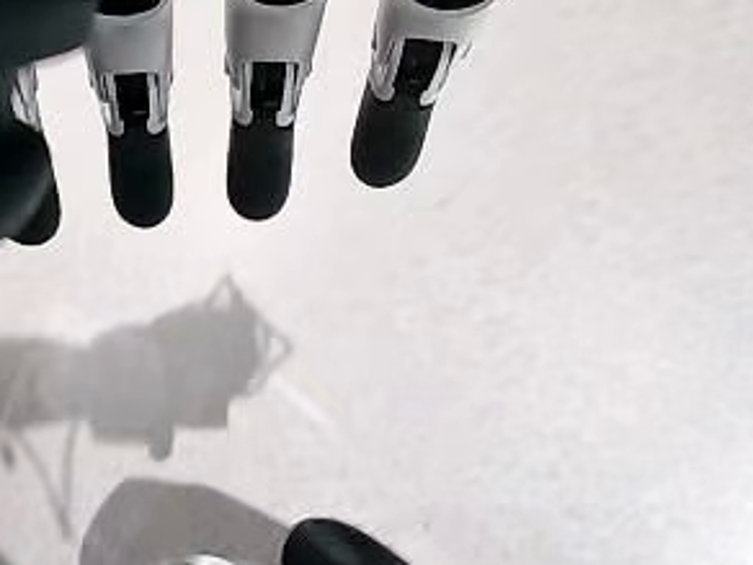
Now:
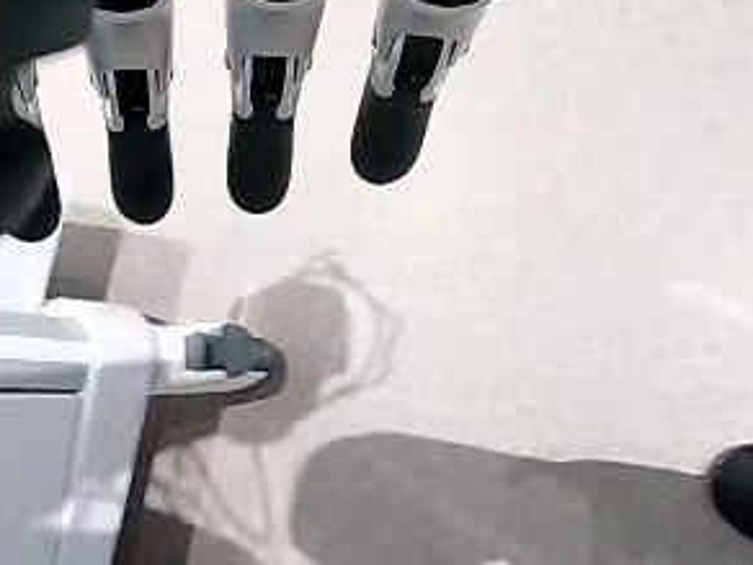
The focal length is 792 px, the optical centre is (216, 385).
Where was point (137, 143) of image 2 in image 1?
on the gripper
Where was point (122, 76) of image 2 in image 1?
on the gripper
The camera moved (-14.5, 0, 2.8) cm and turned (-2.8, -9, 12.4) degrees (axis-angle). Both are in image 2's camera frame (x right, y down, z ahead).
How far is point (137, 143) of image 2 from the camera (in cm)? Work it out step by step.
Match in image 1: it moves with the camera, so can't triangulate
Depth by eye ≈ 14.3 cm
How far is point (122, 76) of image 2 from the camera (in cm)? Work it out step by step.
Match in image 1: it moves with the camera, so can't triangulate
Depth by eye ≈ 13.2 cm
